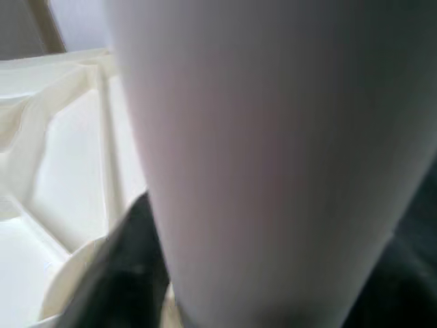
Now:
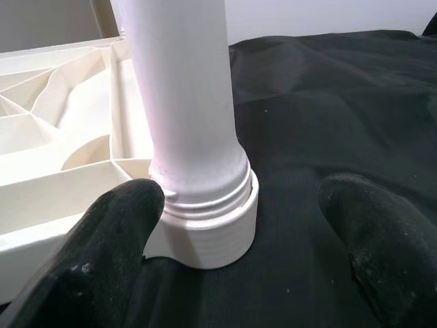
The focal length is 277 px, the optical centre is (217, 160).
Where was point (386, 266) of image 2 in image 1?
on the gripper
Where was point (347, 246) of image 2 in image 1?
on the gripper
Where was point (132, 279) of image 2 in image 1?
on the gripper
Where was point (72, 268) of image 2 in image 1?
on the gripper
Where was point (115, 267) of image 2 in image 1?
on the gripper
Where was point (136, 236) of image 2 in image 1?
on the gripper
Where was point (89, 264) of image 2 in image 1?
on the gripper
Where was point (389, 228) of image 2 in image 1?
on the gripper
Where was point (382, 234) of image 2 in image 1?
on the gripper
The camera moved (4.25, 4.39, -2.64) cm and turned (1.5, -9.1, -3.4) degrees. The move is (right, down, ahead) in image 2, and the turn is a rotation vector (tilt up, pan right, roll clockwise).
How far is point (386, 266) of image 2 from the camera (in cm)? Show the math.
In image 1: it moves with the camera, so can't triangulate
Estimated depth ≈ 6.6 cm
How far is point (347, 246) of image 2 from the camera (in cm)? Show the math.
In image 1: it moves with the camera, so can't triangulate
Estimated depth ≈ 8.4 cm
